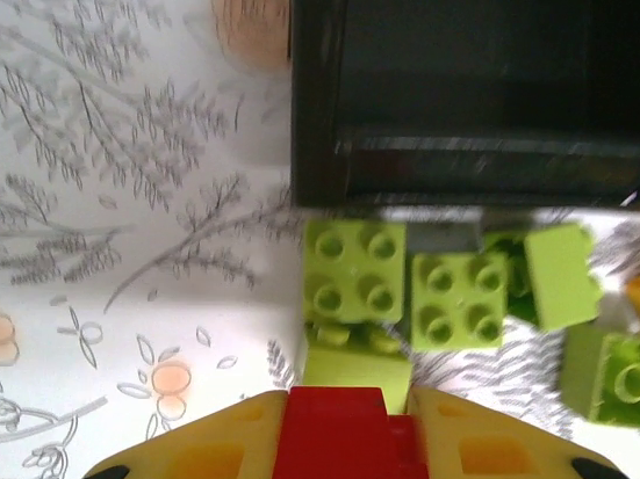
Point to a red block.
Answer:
(346, 465)

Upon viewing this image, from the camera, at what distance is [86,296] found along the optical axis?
15.3cm

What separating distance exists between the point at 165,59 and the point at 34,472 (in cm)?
14.5

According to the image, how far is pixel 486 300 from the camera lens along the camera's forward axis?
5.68 inches

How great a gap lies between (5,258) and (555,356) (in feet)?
0.649

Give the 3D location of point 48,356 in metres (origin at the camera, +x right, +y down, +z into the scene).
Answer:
(-0.090, 0.039, 0.153)

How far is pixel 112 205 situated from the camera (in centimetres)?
15.3

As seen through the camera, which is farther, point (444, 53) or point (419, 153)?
point (444, 53)

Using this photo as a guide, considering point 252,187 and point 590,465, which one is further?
point 252,187

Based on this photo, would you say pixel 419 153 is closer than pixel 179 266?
Yes

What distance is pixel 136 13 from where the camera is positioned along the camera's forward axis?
0.151 metres

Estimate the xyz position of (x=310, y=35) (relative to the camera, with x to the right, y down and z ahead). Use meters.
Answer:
(-0.002, -0.039, 0.087)

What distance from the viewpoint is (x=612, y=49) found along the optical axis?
0.489 feet

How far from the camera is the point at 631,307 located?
16.9 cm

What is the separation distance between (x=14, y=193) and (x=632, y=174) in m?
0.191

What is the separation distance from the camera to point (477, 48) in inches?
6.20

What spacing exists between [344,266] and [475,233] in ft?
0.184

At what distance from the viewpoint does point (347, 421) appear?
0.073 meters
